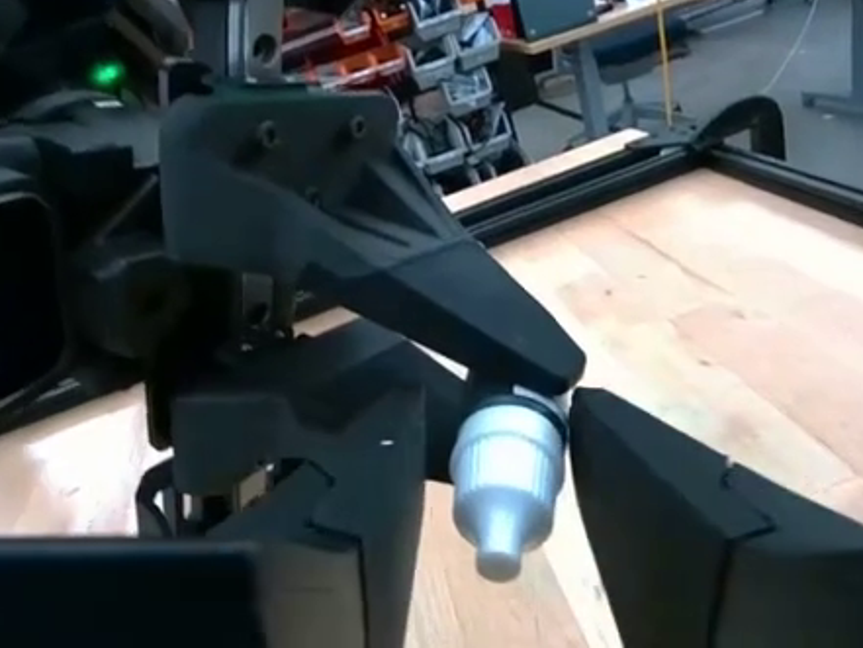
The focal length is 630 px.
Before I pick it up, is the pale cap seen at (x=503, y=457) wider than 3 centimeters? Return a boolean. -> false
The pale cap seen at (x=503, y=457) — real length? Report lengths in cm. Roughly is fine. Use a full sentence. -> Measured end to end, the pale cap seen at (x=503, y=457) is approximately 3 centimeters.
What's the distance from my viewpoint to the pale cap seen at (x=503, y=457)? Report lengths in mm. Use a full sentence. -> From where the picture was taken, the pale cap seen at (x=503, y=457) is about 96 millimeters away.
